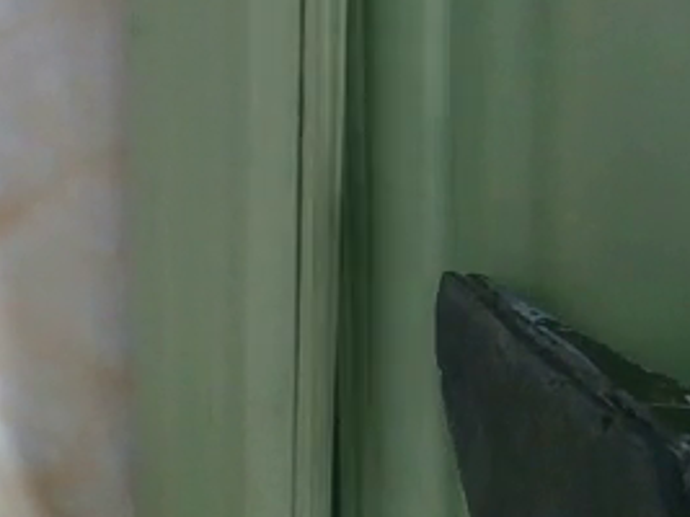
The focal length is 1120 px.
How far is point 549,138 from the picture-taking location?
13.5 centimetres

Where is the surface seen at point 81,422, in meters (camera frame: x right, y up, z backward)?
(-0.067, -0.042, -0.281)

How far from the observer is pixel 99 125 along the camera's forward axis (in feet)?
0.874

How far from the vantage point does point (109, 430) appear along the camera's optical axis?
0.938 ft

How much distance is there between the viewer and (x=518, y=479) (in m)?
0.128

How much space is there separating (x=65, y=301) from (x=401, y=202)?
0.145 meters

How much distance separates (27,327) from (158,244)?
39 millimetres

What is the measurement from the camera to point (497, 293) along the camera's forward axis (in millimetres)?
142

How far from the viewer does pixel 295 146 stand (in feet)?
0.487

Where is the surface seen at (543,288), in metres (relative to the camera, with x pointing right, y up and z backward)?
(0.022, -0.003, -0.139)

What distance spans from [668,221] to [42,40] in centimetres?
17.2

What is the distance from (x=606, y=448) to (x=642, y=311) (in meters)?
0.027

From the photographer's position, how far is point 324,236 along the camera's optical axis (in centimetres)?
15.1

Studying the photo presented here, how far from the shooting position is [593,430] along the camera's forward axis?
109 mm

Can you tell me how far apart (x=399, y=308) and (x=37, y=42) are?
0.457 ft

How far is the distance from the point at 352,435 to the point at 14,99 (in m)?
0.137

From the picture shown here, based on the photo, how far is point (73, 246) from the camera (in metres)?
0.270

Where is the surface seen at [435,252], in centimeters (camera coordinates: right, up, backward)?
(1.1, 0.1, -14.8)
